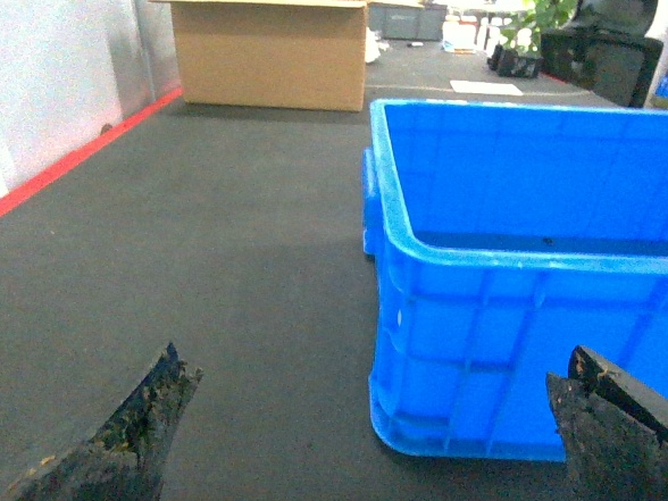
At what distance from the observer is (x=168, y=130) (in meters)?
0.984

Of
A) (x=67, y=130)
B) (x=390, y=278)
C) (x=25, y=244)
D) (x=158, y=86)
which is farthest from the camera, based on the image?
(x=158, y=86)

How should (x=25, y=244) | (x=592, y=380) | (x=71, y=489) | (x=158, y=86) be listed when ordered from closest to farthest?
(x=71, y=489)
(x=592, y=380)
(x=25, y=244)
(x=158, y=86)

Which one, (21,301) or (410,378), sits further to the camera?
(21,301)

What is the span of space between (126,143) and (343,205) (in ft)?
1.600

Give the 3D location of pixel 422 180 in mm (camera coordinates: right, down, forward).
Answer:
(102, -82, 535)

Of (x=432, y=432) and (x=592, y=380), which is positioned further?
(x=432, y=432)

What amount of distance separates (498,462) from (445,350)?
0.115 m

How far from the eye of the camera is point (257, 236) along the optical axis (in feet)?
1.933

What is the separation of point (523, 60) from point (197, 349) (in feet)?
5.586

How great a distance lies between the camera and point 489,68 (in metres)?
1.871

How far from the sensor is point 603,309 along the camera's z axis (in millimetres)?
244

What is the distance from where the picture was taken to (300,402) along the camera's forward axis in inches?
14.16

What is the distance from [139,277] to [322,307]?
0.682 feet

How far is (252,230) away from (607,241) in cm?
44.6

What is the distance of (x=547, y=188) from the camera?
0.535 m

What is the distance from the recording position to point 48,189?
704mm

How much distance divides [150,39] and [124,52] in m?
0.140

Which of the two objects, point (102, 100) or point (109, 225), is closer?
point (109, 225)

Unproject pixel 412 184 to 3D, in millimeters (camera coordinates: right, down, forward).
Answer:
(92, -77, 537)

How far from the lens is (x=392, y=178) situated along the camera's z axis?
0.322m

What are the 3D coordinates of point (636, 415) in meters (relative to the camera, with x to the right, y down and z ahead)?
(0.053, 0.029, 0.079)

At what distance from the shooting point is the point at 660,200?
53.8 cm
